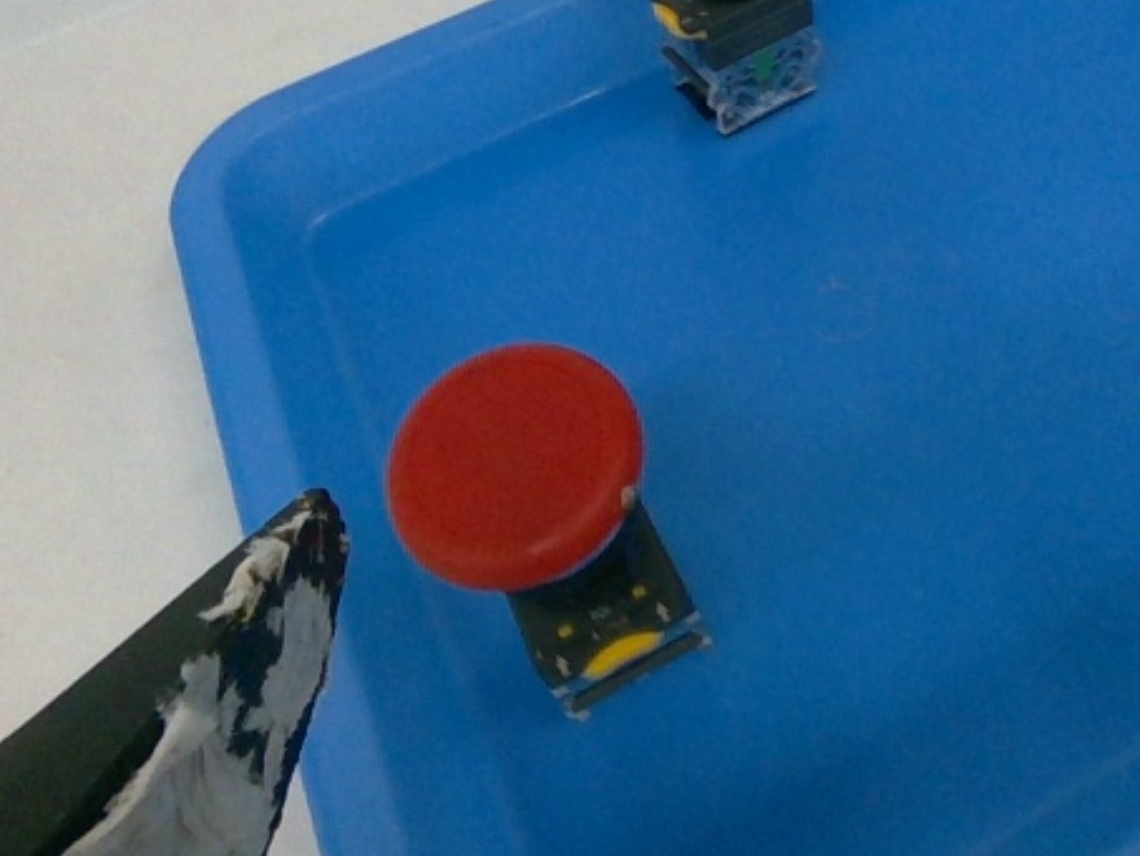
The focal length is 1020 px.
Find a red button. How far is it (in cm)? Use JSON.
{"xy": [514, 461], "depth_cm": 14.5}
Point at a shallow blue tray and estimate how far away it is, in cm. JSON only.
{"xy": [1100, 230], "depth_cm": 25.1}
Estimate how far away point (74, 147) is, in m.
0.327
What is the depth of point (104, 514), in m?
0.239
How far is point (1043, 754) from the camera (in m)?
0.180
